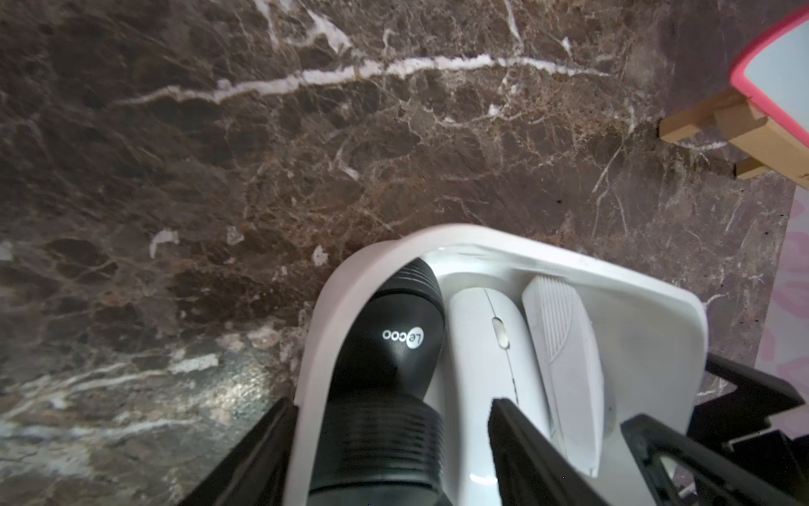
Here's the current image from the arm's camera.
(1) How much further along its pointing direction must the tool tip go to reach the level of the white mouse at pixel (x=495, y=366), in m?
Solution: 0.037 m.
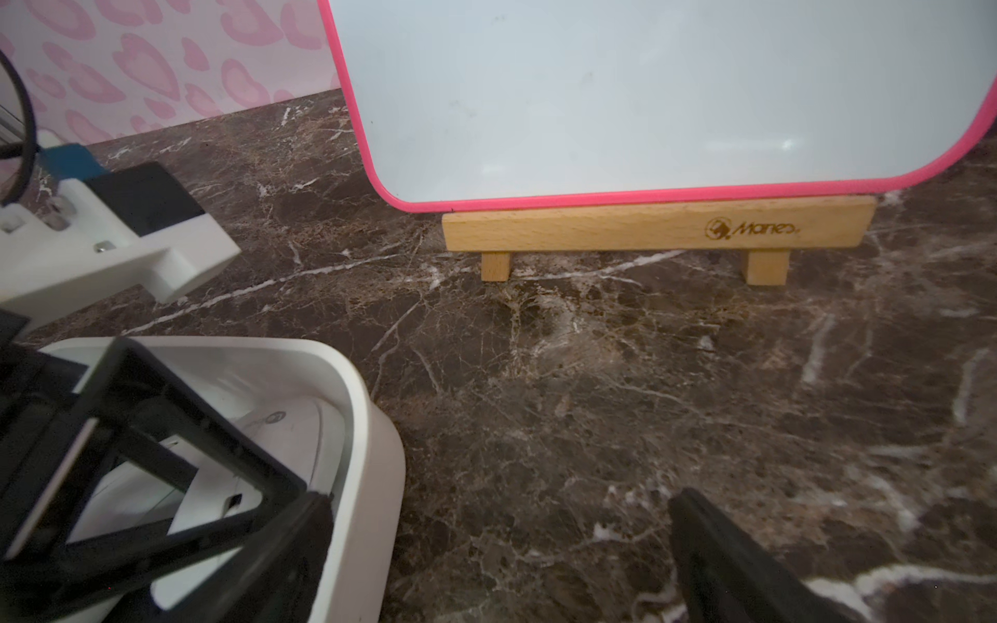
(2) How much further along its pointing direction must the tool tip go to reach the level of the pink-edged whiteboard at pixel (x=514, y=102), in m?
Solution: 0.132 m.
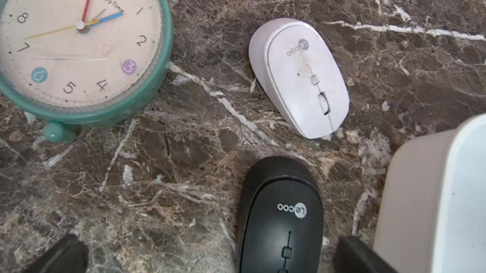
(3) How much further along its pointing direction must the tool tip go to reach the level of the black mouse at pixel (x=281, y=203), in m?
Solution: 0.068 m.
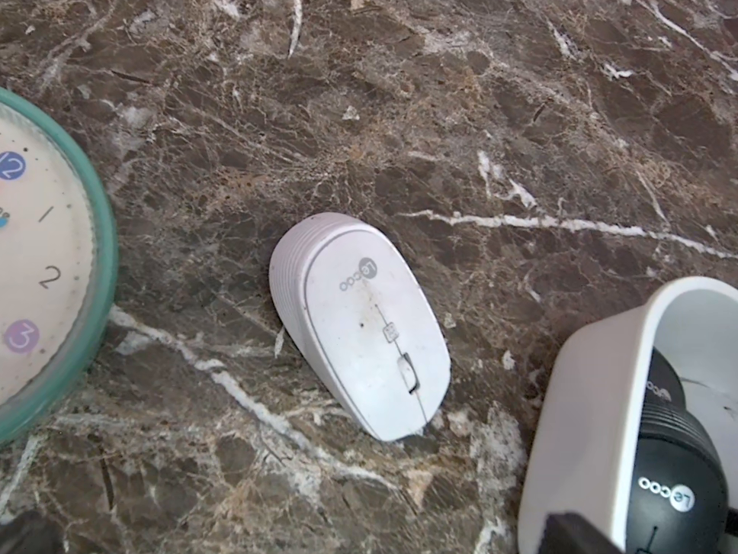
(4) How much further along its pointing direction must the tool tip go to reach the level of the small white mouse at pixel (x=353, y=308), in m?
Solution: 0.114 m.
